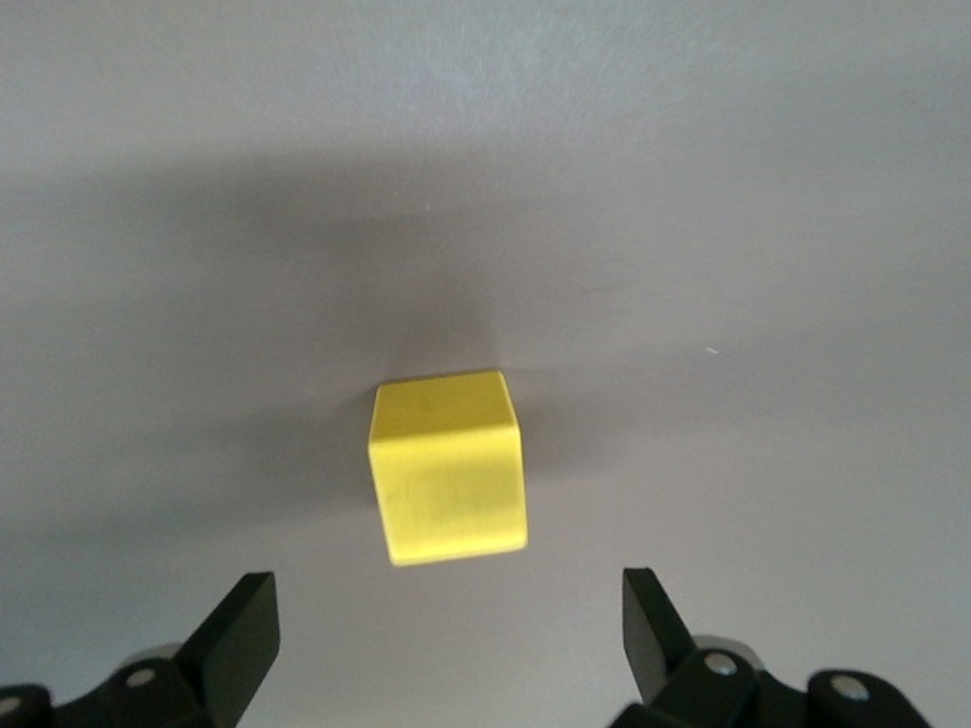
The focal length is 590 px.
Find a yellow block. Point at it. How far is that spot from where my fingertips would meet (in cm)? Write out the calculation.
Where the fingertips would meet: pixel (450, 580), depth ~ 16.4 cm
Yellow block: pixel (448, 467), depth ~ 18.8 cm
Forward = object depth - fingertip depth = 18.8 - 16.4 = 2.4 cm
Right of the fingertips ~ -0.2 cm
Down from the fingertips ~ -2.7 cm
Straight-line distance = sqrt(forward**2 + right**2 + down**2) = sqrt(2.4**2 + (-0.2)**2 + (-2.7)**2) = 3.6 cm
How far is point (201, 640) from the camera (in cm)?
11.6
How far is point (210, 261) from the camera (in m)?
0.20
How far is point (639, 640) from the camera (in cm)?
13.2
